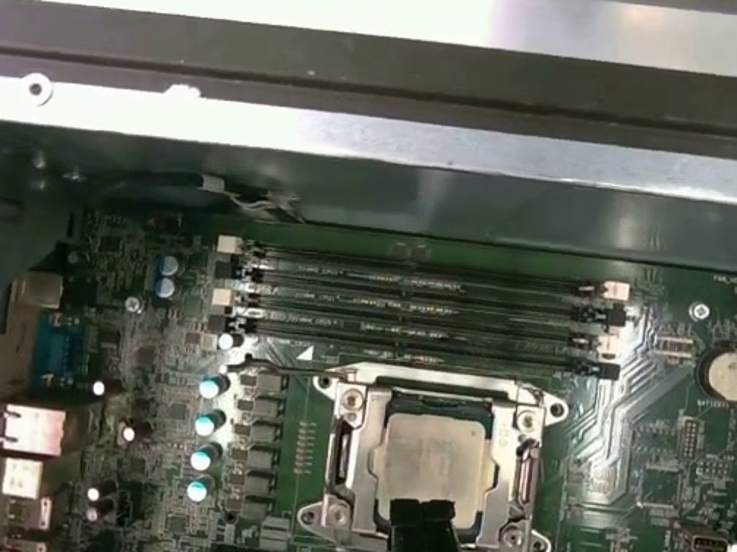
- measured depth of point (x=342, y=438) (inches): 9.0
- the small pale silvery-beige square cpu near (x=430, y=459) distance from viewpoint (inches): 8.8
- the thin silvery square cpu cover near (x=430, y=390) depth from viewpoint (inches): 9.1
